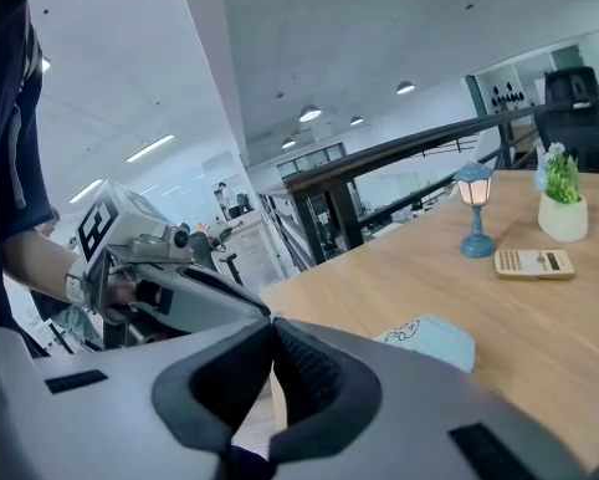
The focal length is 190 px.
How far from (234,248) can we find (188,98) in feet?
9.676

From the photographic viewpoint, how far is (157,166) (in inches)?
131.39

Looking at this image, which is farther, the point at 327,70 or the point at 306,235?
the point at 327,70

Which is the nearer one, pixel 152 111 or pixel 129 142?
pixel 152 111

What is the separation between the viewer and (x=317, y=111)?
3321 mm

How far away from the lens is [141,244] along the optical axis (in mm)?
120

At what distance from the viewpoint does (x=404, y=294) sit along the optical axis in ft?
1.072

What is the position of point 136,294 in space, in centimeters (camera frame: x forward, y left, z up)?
(11.5, 12.8, -4.6)

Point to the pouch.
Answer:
(429, 340)

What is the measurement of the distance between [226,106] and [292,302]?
2.368 meters

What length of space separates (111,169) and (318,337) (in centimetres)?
523.8

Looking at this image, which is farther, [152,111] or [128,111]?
[152,111]

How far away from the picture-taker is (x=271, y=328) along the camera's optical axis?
0.102m

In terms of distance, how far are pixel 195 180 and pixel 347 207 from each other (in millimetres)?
4496

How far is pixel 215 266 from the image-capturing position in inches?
55.32

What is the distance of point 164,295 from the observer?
0.106 meters

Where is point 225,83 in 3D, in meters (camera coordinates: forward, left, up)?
(1.367, 0.678, 1.501)

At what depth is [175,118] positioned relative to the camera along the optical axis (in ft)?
8.836
